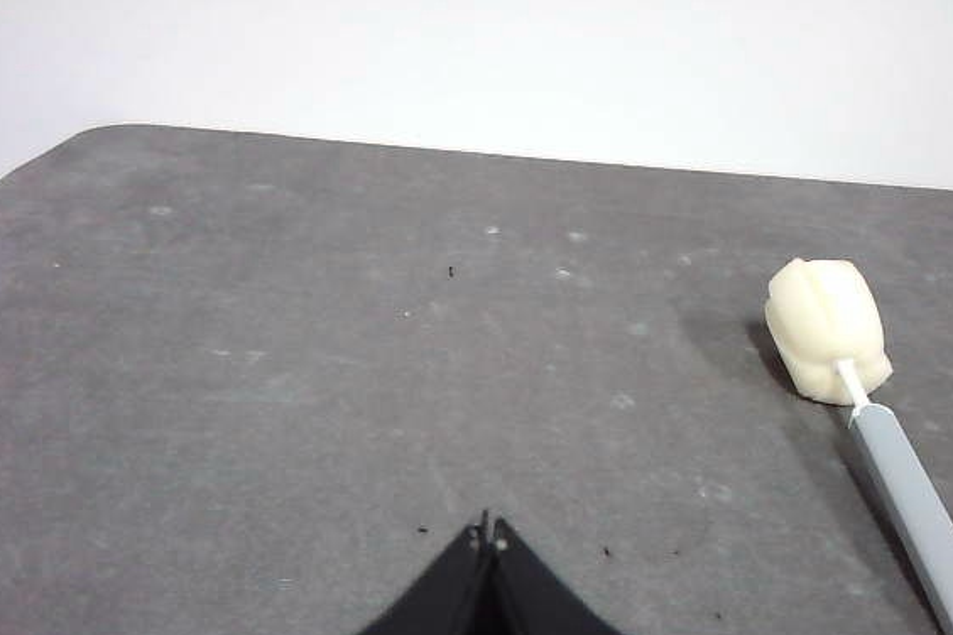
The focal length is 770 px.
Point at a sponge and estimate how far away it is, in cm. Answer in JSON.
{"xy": [822, 316], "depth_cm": 39.7}
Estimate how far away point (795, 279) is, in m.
0.417
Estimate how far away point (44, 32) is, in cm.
69.8
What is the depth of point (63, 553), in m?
0.279
